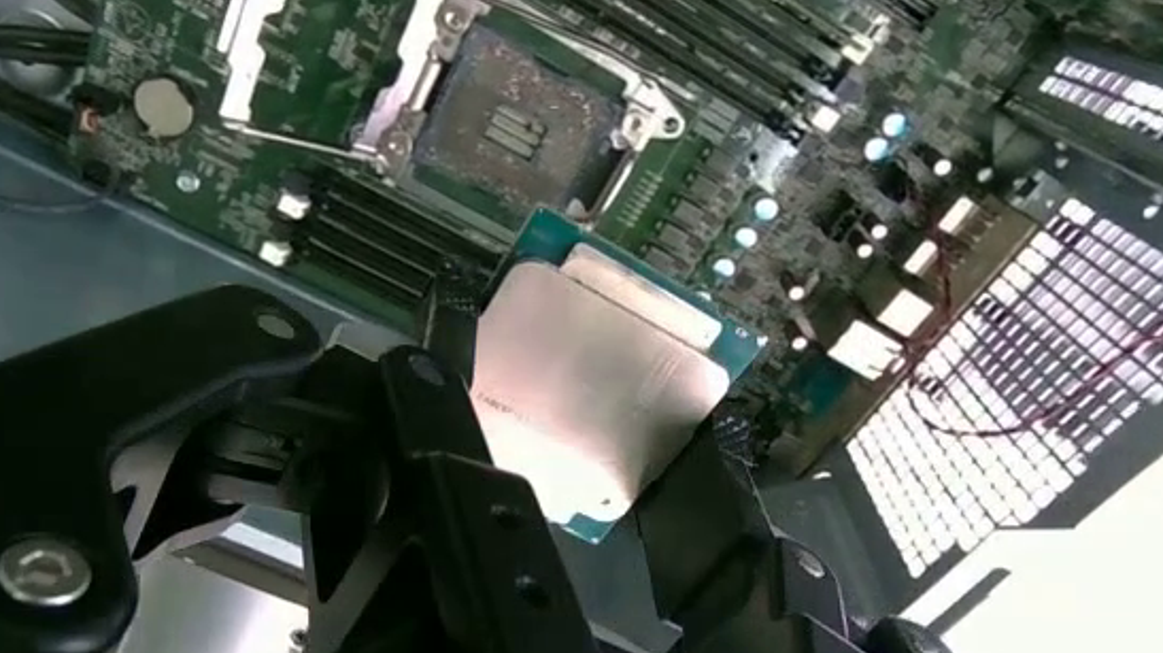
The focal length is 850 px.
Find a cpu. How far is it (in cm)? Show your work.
Position in the image: (596, 373)
Edges: (480, 315), (682, 446)
Size in the image = sqrt((682 - 480)**2 + (446 - 315)**2) = 241 px
Physical size ~ 4.3 cm
Depth = focal length * physical size / size in the image = 850 * 4.3 / 241 = 15.2 cm
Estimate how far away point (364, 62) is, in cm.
28.8
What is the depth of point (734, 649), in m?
0.108
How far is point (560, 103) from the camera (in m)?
0.292
